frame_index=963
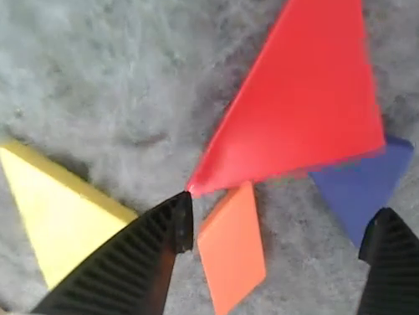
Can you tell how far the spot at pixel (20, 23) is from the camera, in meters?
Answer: 0.122 meters.
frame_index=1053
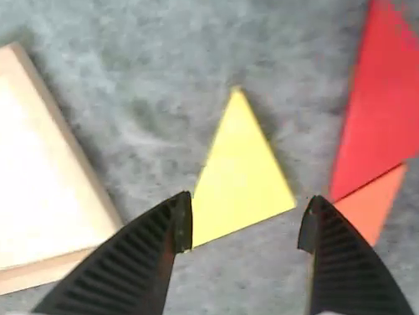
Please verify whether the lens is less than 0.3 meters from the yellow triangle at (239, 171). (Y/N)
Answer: Y.
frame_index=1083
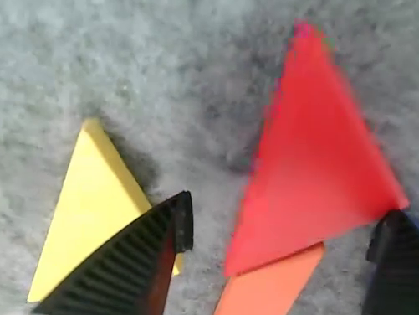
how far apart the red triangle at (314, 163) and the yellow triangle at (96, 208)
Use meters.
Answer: 0.071 meters.
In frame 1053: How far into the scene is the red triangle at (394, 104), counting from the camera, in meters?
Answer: 0.161 meters.
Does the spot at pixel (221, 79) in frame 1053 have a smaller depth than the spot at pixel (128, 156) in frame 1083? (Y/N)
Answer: N.
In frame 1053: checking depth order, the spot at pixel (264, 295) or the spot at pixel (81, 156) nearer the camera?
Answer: The spot at pixel (81, 156).
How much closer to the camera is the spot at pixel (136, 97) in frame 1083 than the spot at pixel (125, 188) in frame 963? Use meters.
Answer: 0.042 meters.
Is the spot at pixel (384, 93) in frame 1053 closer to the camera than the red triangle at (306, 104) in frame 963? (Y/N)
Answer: N.
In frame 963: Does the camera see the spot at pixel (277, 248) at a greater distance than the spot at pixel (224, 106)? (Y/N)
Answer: Y.
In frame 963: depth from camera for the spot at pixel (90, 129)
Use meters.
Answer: 0.139 meters.
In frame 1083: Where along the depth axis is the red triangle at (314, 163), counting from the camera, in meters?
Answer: 0.111 meters.
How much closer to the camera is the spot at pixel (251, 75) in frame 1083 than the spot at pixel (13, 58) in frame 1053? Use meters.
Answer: 0.055 meters.
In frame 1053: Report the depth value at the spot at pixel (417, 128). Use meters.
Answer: 0.166 meters.
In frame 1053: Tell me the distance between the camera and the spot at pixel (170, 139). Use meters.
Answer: 0.181 meters.
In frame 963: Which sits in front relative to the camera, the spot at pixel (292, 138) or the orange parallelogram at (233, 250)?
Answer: The spot at pixel (292, 138).
